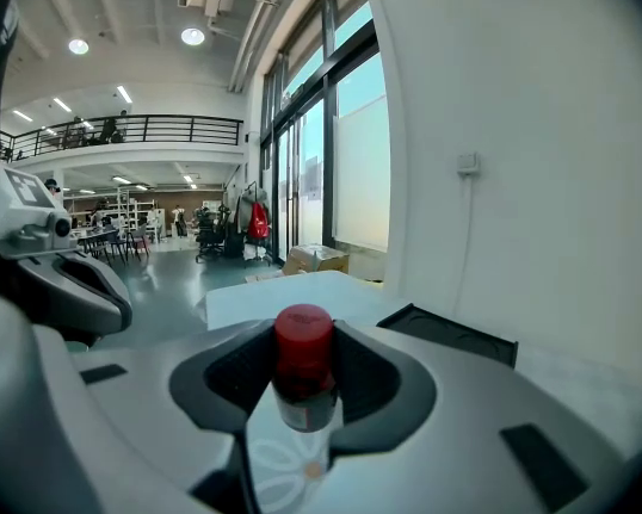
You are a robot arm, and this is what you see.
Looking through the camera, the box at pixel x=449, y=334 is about 0.3m away.
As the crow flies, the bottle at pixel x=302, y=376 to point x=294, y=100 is 3.0m.
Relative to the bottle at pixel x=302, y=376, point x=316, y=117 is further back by 1.8m.
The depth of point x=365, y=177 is 1.4m.
